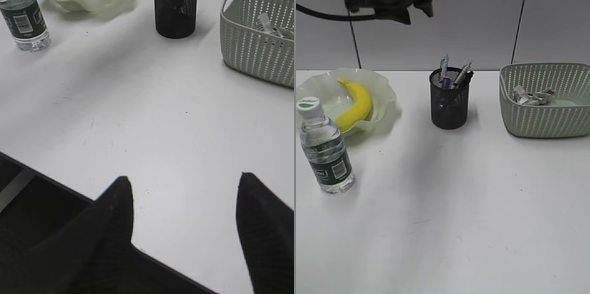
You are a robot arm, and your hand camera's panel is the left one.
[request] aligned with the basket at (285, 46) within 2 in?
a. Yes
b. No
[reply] b. No
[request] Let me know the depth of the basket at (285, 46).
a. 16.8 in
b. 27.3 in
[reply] a. 16.8 in
